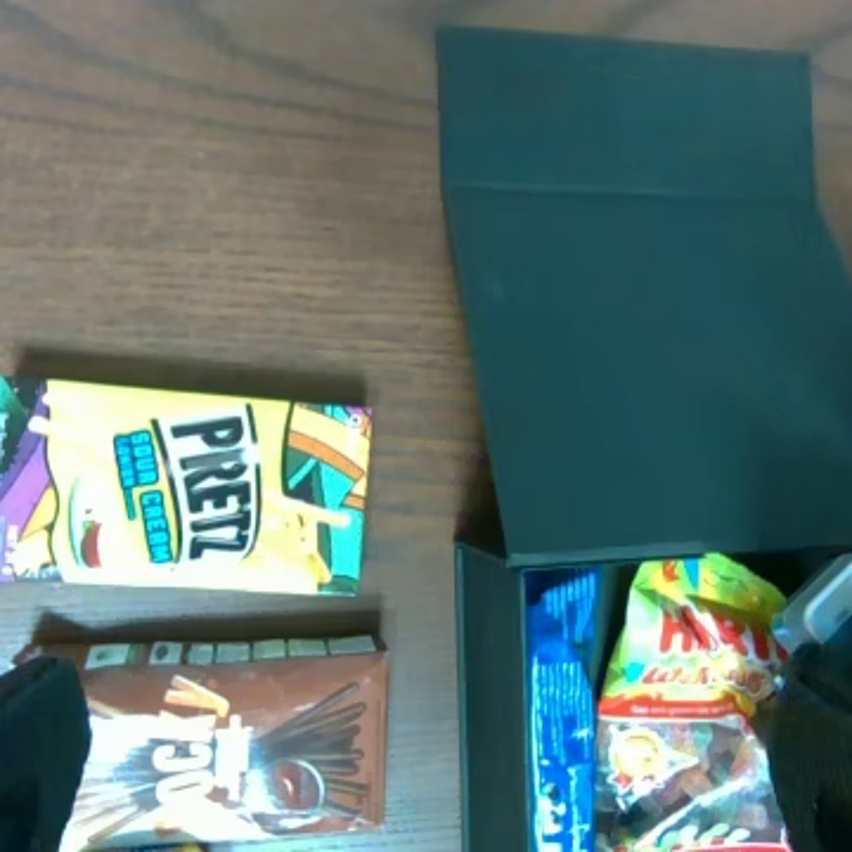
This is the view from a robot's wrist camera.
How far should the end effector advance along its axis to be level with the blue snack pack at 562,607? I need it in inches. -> 7.2 in
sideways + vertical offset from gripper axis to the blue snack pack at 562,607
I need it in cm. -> Right by 5.8 cm, down by 13.5 cm
